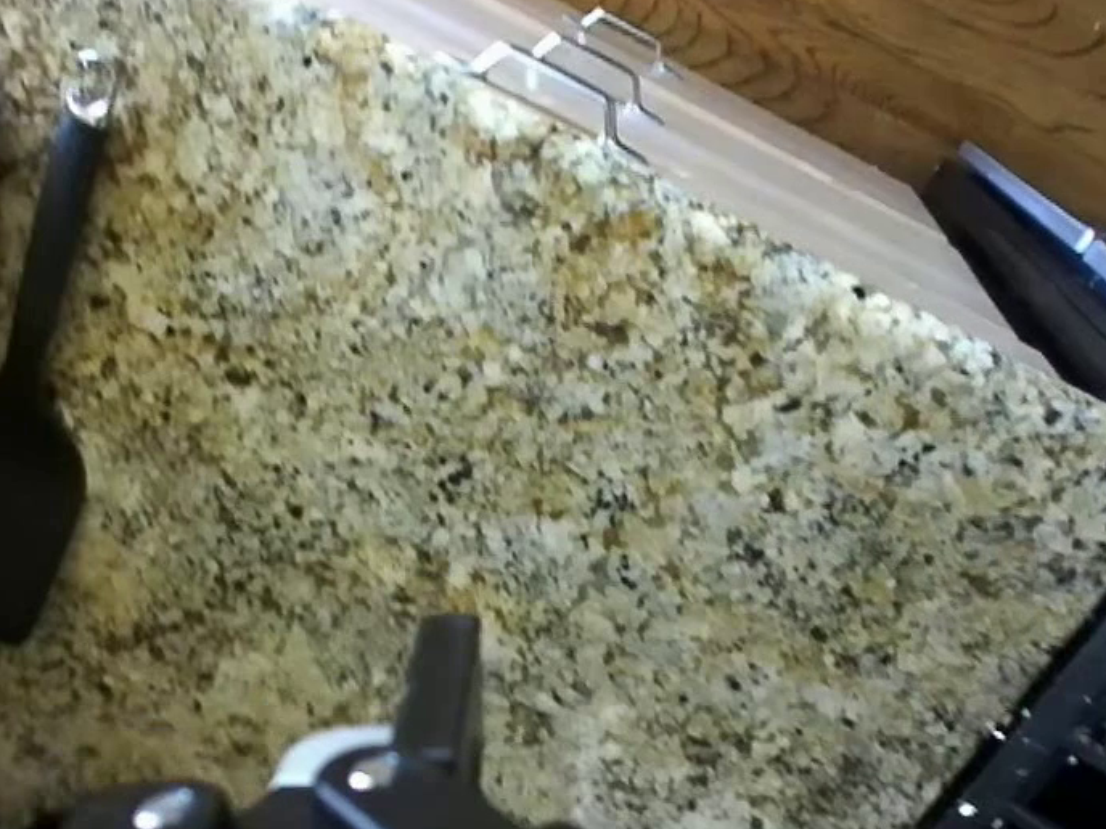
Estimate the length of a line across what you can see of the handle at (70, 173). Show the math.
Actual size ≈ 17.1 cm
Edge pixels: (18, 383), (99, 59)
Size in the image = √((99 - 18)² + (383 - 59)²) = 334 px
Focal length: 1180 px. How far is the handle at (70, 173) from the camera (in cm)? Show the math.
Depth = focal length × actual size / size in the image = 1180 × 17.1 / 334 = 60.4 cm
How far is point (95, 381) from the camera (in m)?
0.627
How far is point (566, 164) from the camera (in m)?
0.553
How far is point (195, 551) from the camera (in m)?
0.672
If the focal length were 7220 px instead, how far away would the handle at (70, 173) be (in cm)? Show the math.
Depth = focal length × actual size / size in the image = 7220 × 17.1 / 334 = 369.6 cm
